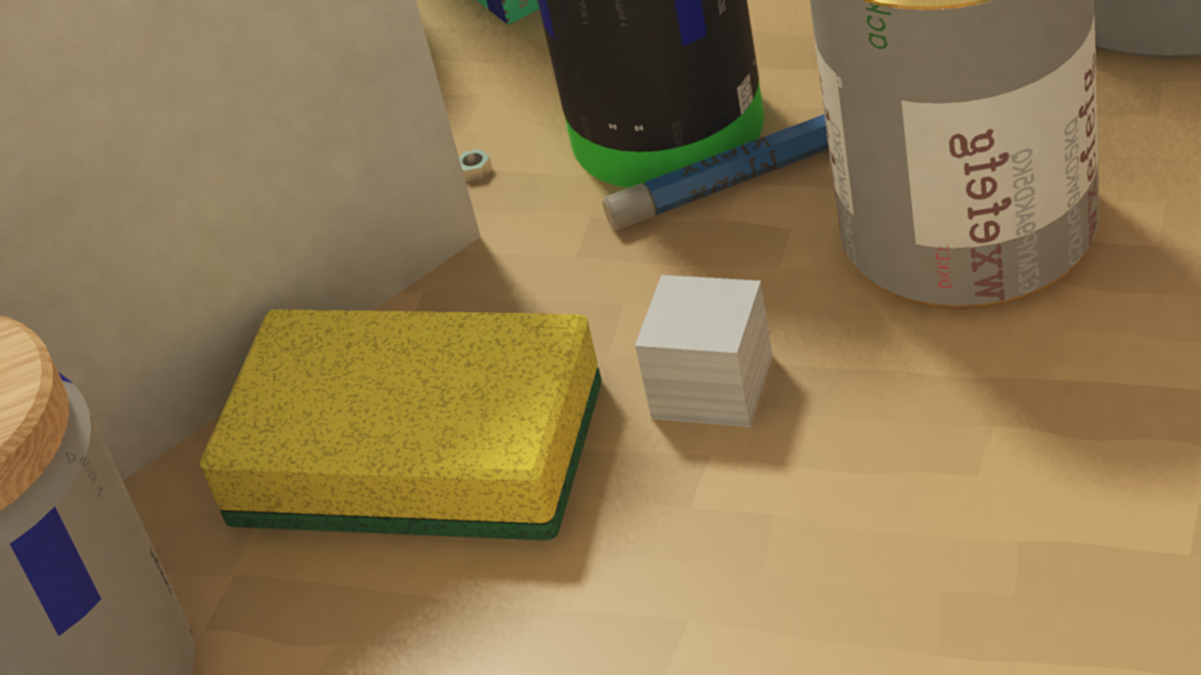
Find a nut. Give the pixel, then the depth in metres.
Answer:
(475,165), 0.708 metres

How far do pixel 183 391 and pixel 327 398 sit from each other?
0.053 metres

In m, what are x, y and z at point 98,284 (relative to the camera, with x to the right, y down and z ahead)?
(-0.134, -0.014, 0.593)

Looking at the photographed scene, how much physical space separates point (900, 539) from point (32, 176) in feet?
0.785

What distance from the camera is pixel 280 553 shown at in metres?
0.599

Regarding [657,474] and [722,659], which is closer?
[722,659]

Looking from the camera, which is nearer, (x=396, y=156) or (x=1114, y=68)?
(x=396, y=156)

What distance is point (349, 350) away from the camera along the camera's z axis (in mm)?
614

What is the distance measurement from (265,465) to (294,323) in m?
0.054

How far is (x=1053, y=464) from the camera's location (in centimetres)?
57.4

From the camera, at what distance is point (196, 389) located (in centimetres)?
63.3

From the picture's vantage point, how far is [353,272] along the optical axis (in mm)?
653

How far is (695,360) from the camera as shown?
590 mm

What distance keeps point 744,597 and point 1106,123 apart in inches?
8.14

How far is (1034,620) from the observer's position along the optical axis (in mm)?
539

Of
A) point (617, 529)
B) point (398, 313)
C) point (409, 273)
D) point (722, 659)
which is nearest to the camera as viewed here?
point (722, 659)

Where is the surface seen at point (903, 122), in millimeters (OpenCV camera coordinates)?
(79, -56, 577)

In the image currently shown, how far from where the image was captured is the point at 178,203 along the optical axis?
1.966ft
